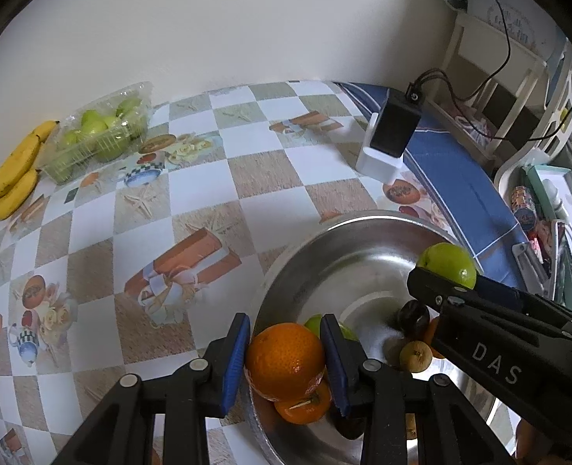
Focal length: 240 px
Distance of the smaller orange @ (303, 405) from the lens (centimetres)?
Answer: It's 11.1 centimetres away.
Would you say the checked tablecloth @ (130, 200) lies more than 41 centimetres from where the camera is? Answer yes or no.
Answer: No
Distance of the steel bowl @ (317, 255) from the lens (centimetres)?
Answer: 17.5 centimetres or so.
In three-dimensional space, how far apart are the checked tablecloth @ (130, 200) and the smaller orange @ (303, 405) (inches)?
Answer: 9.5 inches or so.
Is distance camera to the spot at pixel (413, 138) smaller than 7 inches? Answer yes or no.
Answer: No
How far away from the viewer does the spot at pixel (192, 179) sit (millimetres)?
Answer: 231 millimetres, roughly.
